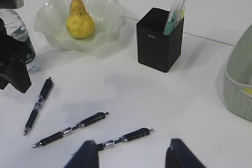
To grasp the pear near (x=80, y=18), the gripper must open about 6.0 cm.
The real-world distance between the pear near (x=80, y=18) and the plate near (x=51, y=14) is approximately 10.4 cm.
